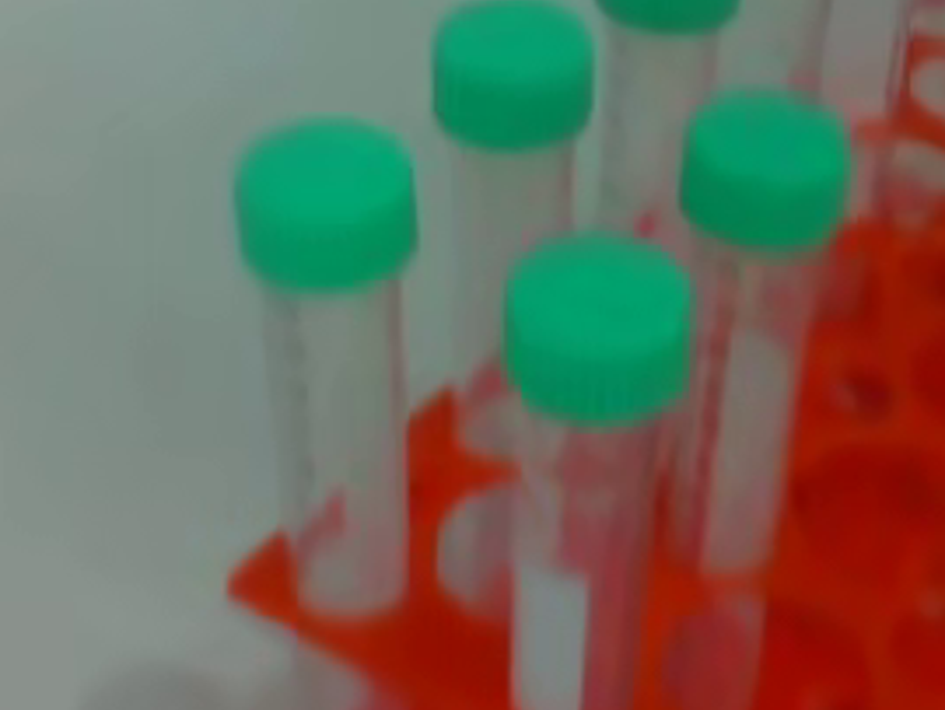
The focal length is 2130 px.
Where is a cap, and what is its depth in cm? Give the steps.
Pixel: (320, 194)
Opposite edges: (236, 206), (414, 206)
Span in the image = 414 - 236 = 178 px
Physical span ≈ 1.9 cm
Depth = focal length · physical span / span in the image = 2130 · 1.9 / 178 = 22.7 cm
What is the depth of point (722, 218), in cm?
25.5
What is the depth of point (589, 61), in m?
0.270
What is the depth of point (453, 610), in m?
0.273
